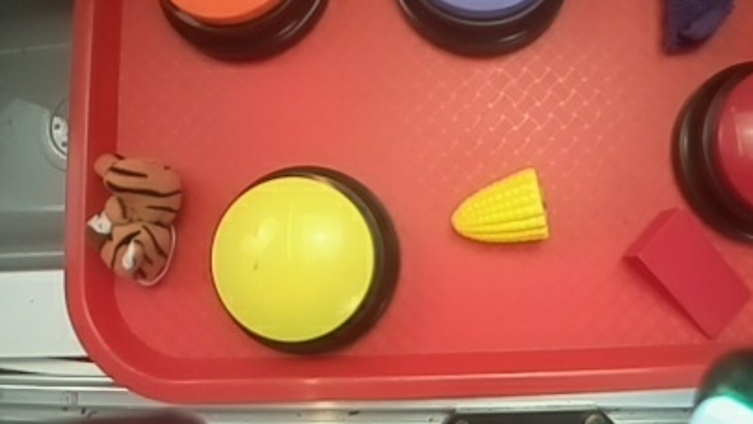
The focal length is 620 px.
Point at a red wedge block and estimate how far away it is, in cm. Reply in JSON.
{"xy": [688, 268], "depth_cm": 28.4}
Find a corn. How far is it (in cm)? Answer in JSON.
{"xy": [501, 211], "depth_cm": 28.0}
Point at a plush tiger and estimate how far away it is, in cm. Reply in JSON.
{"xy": [136, 214], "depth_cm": 26.2}
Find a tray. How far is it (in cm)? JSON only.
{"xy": [519, 350], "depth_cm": 29.4}
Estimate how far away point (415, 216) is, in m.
0.296
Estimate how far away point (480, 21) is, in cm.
27.8
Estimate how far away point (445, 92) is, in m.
0.299
